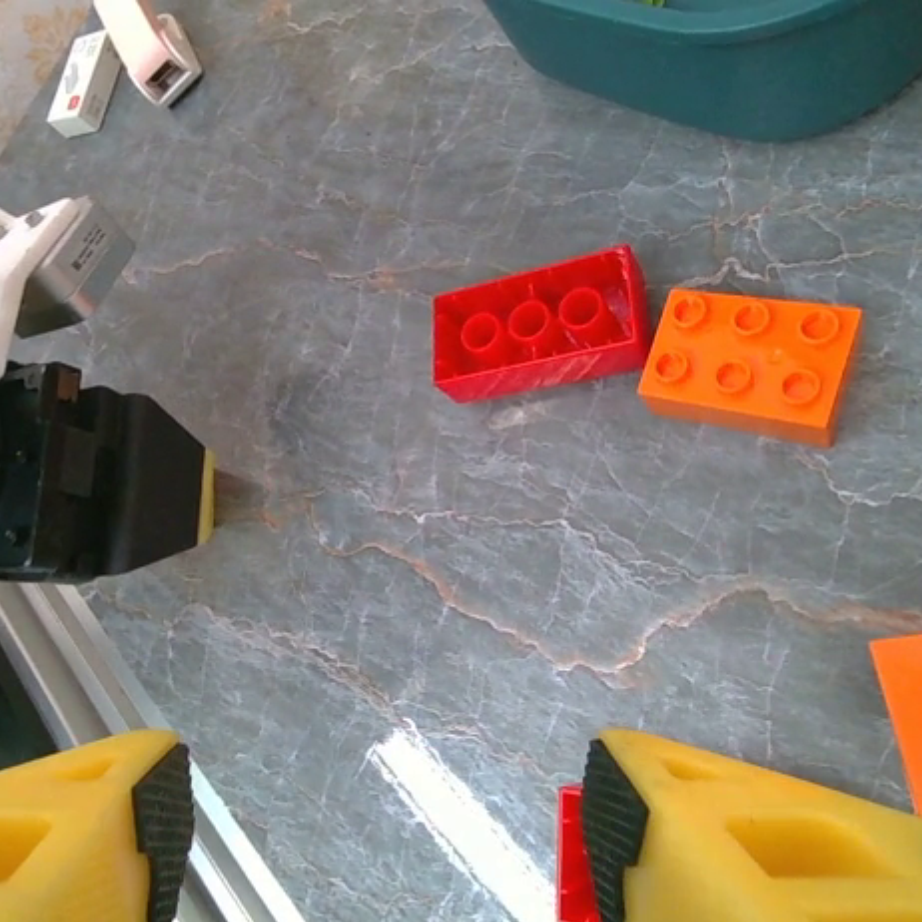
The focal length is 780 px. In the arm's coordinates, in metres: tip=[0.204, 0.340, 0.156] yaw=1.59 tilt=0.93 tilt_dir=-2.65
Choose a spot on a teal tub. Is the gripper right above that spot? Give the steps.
Teal tub: pixel (737, 68)
Going straight down, the gripper lands at: (665, 755)
Gap right in the image ≈ 0.050 m
Gap up in the image ≈ 0.161 m
Image right, in the arm's axes = (cos(yaw), sin(yaw)) = (cos(1.59), sin(1.59)) = (-0.019, 1.000)
Image up, in the arm's axes = (-sin(yaw), cos(yaw)) = (-1.000, -0.019)
Move = gap right · image right + gap up · image up = 0.050 · (-0.019, 1.000) + 0.161 · (-1.000, -0.019) = (-0.162, 0.047) m
Target = tip + move = (0.204, 0.340) + (-0.162, 0.047) = (0.042, 0.387) m
Length of the move = √((-0.162)² + 0.047²) = 0.169 m
Lined up (within 0.02 m)? 0.169 ≥ 0.02, so no
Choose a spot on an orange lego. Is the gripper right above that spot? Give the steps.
Orange lego: pixel (749, 364)
Going straight down, the gripper lands at: (665, 755)
Gap right in the image ≈ 0.038 m
Gap up in the image ≈ 0.094 m
Image right, in the arm's axes = (cos(yaw), sin(yaw)) = (cos(1.59), sin(1.59)) = (-0.019, 1.000)
Image up, in the arm's axes = (-sin(yaw), cos(yaw)) = (-1.000, -0.019)
Move = gap right · image right + gap up · image up = 0.038 · (-0.019, 1.000) + 0.094 · (-1.000, -0.019) = (-0.095, 0.036) m
Target = tip + move = (0.204, 0.340) + (-0.095, 0.036) = (0.109, 0.376) m
Length of the move = √((-0.095)² + 0.036²) = 0.102 m
Lined up (within 0.02 m)? 0.102 ≥ 0.02, so no
